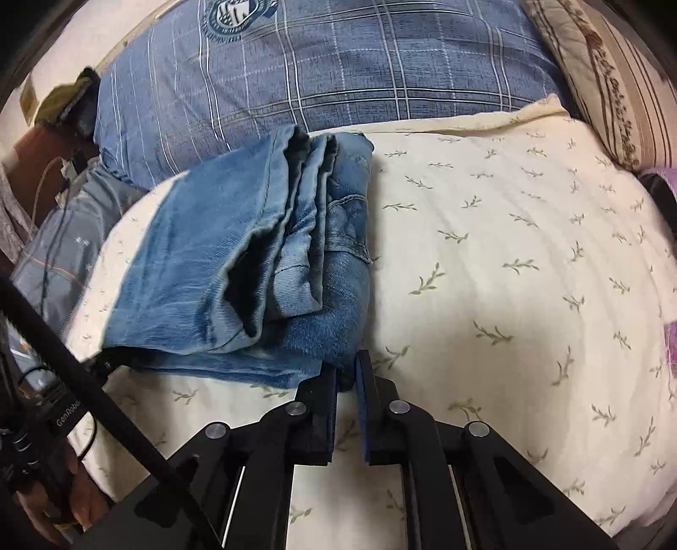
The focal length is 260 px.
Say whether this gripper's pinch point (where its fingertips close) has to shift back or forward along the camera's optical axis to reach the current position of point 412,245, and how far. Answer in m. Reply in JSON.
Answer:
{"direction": "forward", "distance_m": 0.050}

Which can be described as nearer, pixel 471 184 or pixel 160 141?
pixel 471 184

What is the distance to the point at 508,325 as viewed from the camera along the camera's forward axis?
13.0 cm

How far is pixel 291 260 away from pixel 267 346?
1.60 inches

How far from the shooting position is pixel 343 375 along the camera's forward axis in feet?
0.38

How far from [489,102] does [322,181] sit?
32.1 centimetres

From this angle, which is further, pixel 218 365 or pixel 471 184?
pixel 471 184

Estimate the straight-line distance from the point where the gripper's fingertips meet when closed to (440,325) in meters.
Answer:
0.06

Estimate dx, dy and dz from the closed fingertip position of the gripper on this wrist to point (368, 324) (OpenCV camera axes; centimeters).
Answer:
(1.5, -1.5, 2.2)

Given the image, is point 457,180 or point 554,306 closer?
point 554,306

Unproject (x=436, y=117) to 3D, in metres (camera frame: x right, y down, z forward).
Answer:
(0.139, -0.250, 0.303)

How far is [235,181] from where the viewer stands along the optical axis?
169 millimetres

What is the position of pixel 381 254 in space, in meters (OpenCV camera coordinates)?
(0.028, -0.023, 0.180)

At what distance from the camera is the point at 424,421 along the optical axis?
0.07 m

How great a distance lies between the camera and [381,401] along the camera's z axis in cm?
8.4

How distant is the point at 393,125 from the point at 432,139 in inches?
2.85

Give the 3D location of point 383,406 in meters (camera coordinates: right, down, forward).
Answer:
(0.014, 0.040, 0.080)

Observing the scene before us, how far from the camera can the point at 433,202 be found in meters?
0.20

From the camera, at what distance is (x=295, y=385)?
5.17 inches

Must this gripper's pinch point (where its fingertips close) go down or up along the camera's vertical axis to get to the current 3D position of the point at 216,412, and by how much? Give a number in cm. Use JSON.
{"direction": "down", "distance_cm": 4.4}

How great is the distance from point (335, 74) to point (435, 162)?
223 millimetres

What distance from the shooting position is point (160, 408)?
0.15 metres

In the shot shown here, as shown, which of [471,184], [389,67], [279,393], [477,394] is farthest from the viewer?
[389,67]

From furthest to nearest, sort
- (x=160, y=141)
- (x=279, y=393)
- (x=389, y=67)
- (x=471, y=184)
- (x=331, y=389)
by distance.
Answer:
(x=160, y=141), (x=389, y=67), (x=471, y=184), (x=279, y=393), (x=331, y=389)

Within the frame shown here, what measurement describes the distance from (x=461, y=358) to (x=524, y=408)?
4.8 centimetres

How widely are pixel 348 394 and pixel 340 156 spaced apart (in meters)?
0.17

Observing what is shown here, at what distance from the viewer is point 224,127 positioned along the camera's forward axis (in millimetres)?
361
